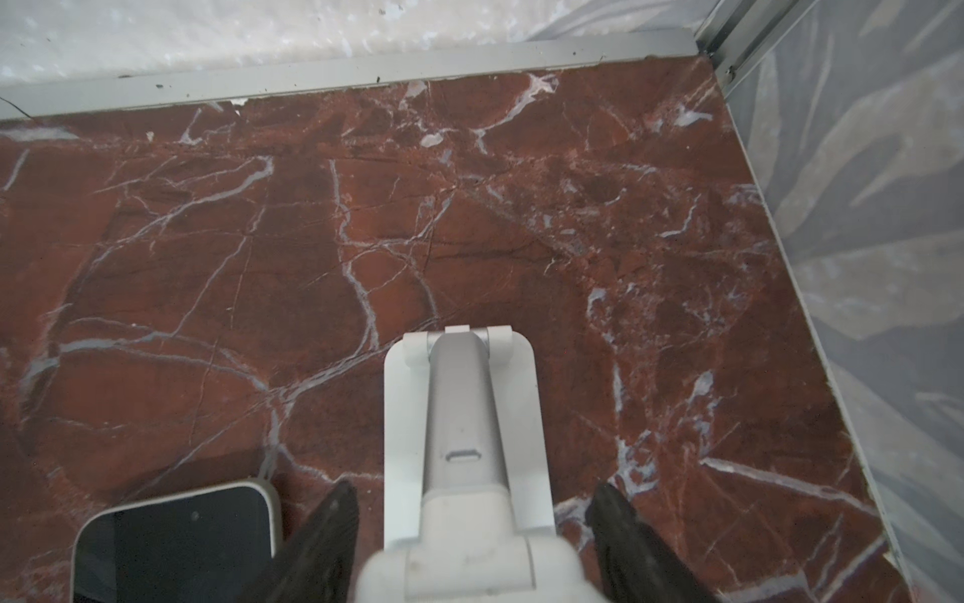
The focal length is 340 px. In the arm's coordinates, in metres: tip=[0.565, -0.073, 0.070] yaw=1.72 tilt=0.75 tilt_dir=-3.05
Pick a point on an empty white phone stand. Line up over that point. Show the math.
Empty white phone stand: at (465, 417)
Spot straight below the gripper: (465, 498)
Error right in the image ≈ 0.000 m
Error up in the image ≈ 0.019 m
Image right, in the arm's axes = (cos(yaw), sin(yaw)) = (cos(1.72), sin(1.72)) = (-0.149, 0.989)
Image up, in the arm's axes = (-sin(yaw), cos(yaw)) = (-0.989, -0.149)
Move = error right · image right + error up · image up = 0.000 · (-0.149, 0.989) + 0.019 · (-0.989, -0.149) = (-0.019, -0.003) m
New position = tip + move = (0.565, -0.073) + (-0.019, -0.003) = (0.546, -0.076) m
Length of the move = √((-0.019)² + (-0.003)²) = 0.019 m
Already lined up (within 0.02 m)? 0.019 < 0.02, so yes
